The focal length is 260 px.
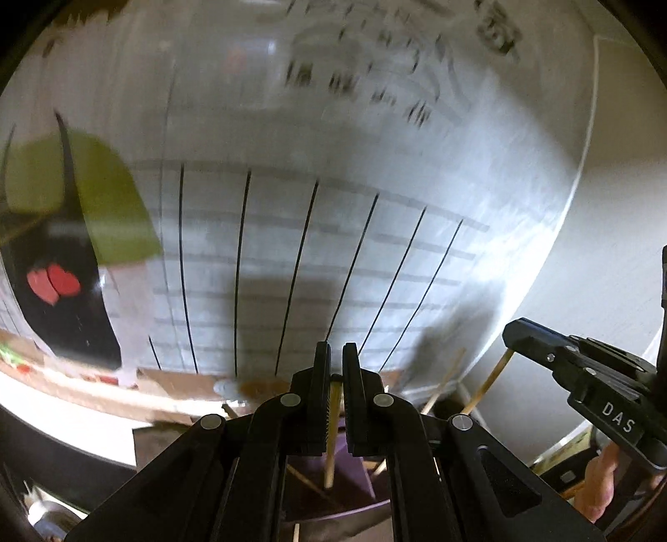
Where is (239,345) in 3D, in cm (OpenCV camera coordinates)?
(-8.3, 5.6, 20.9)

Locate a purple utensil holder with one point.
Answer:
(350, 496)

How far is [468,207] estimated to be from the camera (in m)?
0.183

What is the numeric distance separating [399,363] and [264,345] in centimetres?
16.5

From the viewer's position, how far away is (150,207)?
12.4 centimetres

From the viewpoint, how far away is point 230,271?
6.53 inches

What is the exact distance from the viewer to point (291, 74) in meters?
0.103

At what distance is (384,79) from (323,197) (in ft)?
0.280

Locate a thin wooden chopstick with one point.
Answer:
(332, 442)

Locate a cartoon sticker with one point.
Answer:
[63,250]

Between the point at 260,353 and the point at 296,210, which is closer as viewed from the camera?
the point at 296,210

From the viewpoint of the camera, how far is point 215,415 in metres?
0.069

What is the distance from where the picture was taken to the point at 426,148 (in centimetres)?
14.7

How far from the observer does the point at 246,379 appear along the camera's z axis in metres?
0.238

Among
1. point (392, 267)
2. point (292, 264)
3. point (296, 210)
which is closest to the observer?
point (296, 210)

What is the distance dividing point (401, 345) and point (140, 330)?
0.260 metres

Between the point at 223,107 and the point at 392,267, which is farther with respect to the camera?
the point at 392,267

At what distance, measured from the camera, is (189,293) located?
16.6 centimetres

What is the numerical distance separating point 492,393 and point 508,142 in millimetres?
345

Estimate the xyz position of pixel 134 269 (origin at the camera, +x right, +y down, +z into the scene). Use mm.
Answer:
(-143, -9, 142)
